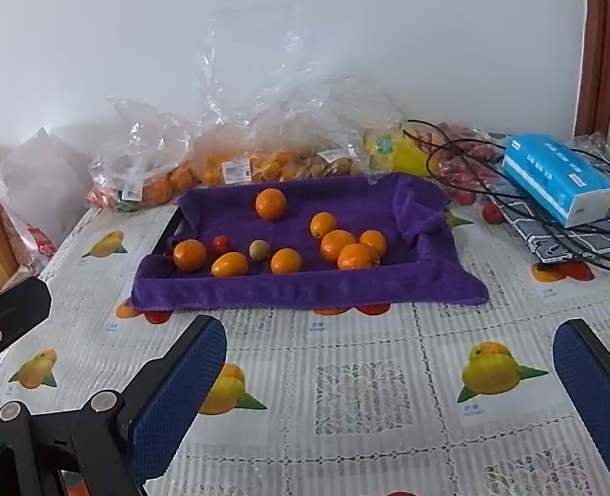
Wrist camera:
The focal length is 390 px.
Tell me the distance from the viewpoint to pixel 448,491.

It's 22.6 centimetres away.

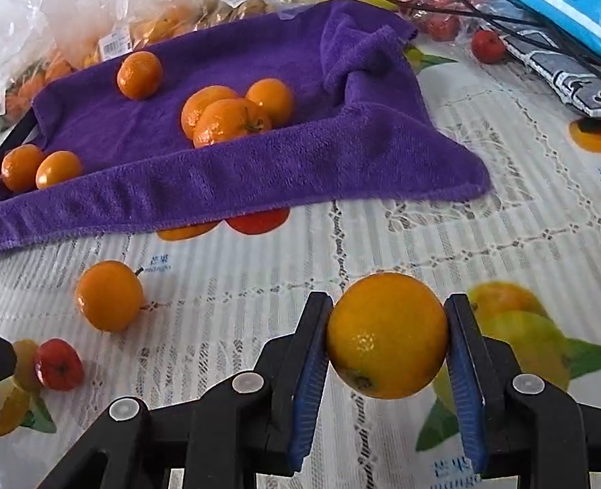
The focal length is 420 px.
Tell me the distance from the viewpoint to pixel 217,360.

It's 16.8 centimetres away.

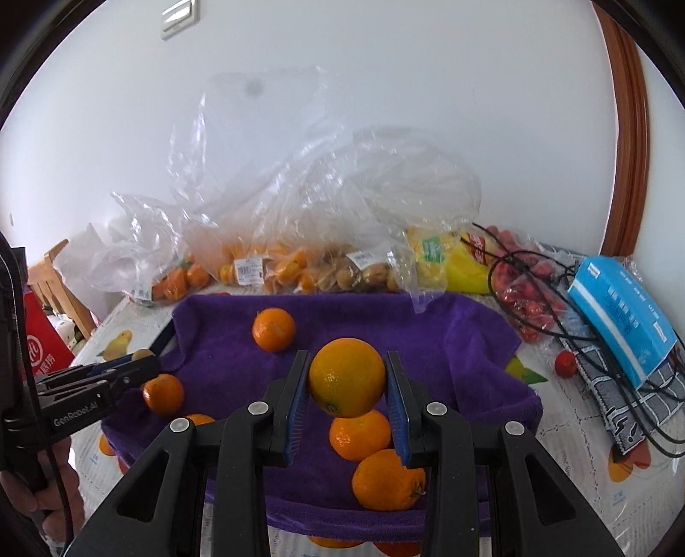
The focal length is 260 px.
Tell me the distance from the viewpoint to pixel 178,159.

It's 15.5 centimetres away.

